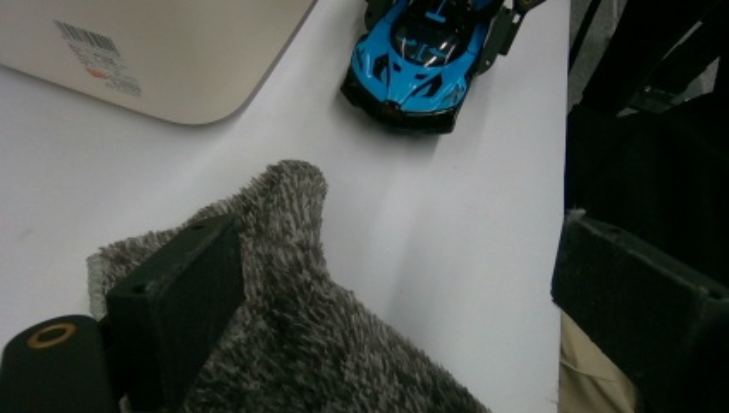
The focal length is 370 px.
[INFO] the grey fuzzy cloth @ [294, 329] camera depth (centimetres): 10.1
[INFO] front-most of the spot at [260, 300], the spot at [28, 298]: spot at [260, 300]
[INFO] line length the grey fuzzy cloth @ [294, 329] to the spot at [305, 262] (centimetres): 1.9
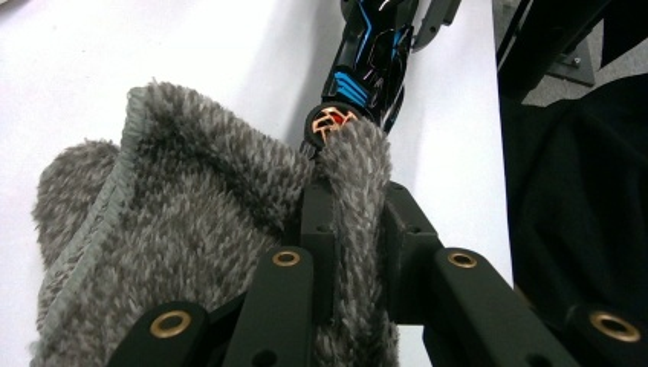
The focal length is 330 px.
[INFO] the spot at [123, 35] camera depth (centimetres): 20.0
[INFO] line length the spot at [190, 130] to the orange wheel @ [332, 121] (centimetres): 5.3
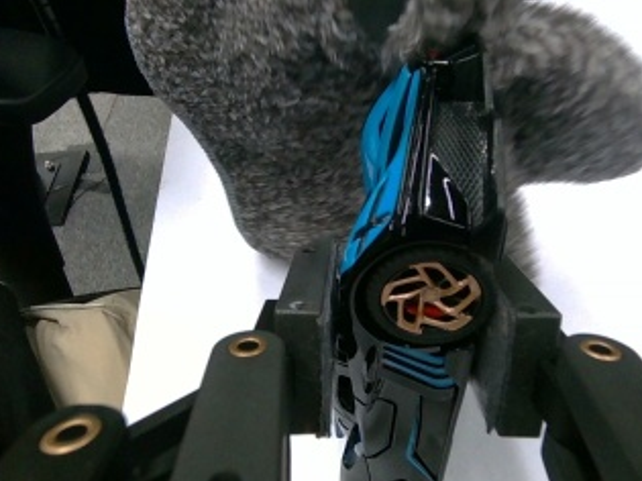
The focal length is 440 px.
[INFO] the toy car @ [420, 233] camera depth (centimetres): 7.5
[INFO] line length the spot at [518, 60] to the toy car @ [420, 233] (centimetres): 6.3
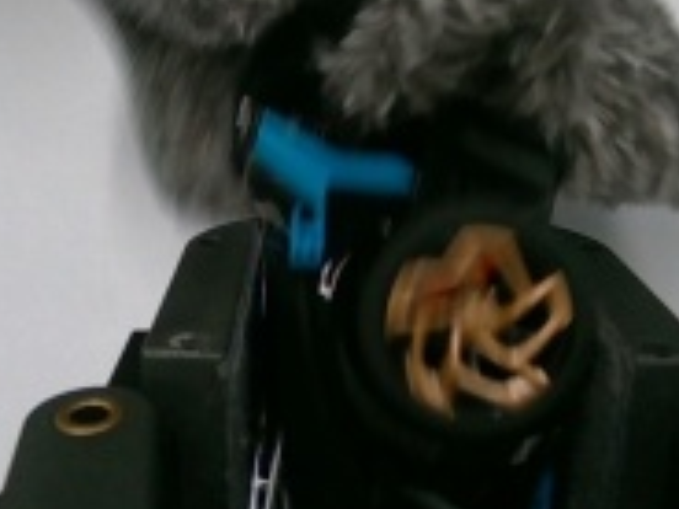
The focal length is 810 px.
[INFO] the spot at [632, 337] camera depth (centimetres): 7.0
[INFO] line length the spot at [533, 1] to the dark roll @ [470, 326] (centimetres): 3.0
